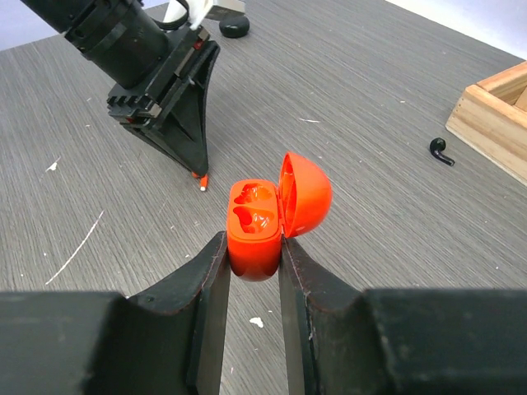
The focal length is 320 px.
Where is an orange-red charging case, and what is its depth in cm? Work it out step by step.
Location: (264, 211)
Edges: (229, 256), (314, 164)
Size in pixels = sqrt((314 - 229)^2 + (256 - 164)^2) = 125 px
True size: about 4.8 cm
Depth = focal length * true size / size in pixels = 320 * 4.8 / 125 = 12.3 cm
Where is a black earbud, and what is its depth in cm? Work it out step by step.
Location: (438, 144)
Edges: (434, 139), (445, 163)
Size in pixels = sqrt((445 - 434)^2 + (163 - 139)^2) = 26 px
True size: about 2.8 cm
Depth = focal length * true size / size in pixels = 320 * 2.8 / 26 = 34.5 cm
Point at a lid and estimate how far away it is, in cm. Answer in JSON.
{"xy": [305, 188], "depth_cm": 11.5}
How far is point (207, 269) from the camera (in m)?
0.098
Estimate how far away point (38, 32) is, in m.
0.564
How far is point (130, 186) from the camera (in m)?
0.327
